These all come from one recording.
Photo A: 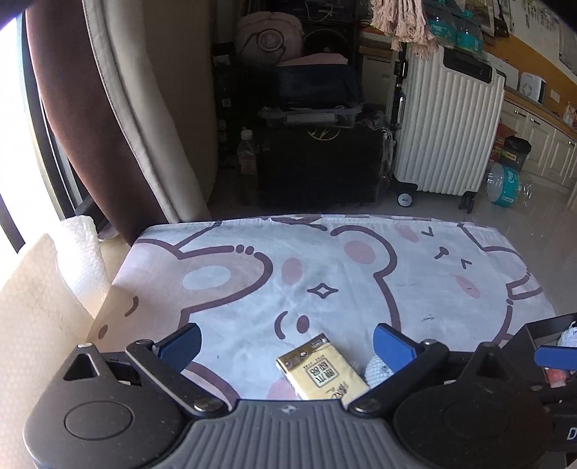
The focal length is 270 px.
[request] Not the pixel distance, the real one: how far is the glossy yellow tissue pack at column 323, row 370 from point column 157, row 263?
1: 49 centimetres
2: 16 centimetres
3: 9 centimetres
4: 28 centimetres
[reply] 4
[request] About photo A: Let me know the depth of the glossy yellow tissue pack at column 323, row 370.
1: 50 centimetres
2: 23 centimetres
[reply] 2
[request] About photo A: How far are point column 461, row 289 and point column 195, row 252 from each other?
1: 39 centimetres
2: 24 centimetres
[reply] 1
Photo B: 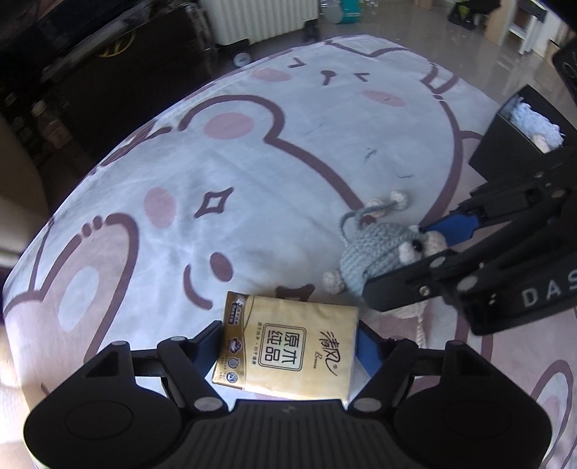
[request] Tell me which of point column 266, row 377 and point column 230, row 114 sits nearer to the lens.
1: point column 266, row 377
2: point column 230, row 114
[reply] 1
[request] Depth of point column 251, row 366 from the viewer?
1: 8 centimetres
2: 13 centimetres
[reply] 2
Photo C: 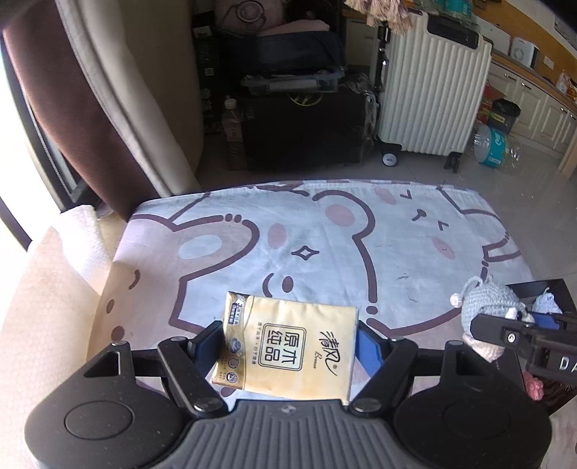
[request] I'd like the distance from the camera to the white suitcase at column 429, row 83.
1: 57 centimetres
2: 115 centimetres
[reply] 1
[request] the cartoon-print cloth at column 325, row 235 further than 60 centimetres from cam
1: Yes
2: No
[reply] 2
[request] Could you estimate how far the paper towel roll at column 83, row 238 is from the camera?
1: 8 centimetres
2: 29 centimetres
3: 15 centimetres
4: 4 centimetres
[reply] 2
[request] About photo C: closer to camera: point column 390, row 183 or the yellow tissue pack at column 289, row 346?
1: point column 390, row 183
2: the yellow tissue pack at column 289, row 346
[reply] 2
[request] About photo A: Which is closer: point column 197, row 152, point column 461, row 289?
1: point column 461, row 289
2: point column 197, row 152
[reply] 1
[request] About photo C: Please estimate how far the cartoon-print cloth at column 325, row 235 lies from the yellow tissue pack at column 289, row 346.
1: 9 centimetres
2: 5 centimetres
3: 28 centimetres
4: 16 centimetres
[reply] 3
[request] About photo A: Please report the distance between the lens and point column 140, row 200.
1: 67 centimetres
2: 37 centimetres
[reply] 2
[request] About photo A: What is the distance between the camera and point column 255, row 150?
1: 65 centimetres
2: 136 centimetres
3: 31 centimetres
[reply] 1
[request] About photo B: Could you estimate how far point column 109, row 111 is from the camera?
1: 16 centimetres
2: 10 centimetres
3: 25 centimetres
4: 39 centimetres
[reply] 4
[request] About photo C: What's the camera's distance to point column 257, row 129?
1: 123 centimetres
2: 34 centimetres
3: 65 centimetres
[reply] 3
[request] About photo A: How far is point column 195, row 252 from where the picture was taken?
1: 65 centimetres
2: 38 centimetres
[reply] 2
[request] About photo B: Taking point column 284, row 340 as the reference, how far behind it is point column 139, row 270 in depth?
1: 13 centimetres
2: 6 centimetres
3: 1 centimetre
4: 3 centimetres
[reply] 2
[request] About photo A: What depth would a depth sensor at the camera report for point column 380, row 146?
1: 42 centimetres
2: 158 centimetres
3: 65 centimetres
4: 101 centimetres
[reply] 3
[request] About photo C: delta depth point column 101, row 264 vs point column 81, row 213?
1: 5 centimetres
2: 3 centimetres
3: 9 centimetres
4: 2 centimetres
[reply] 3
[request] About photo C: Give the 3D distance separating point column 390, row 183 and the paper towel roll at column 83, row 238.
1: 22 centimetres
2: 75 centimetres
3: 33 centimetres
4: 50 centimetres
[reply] 4
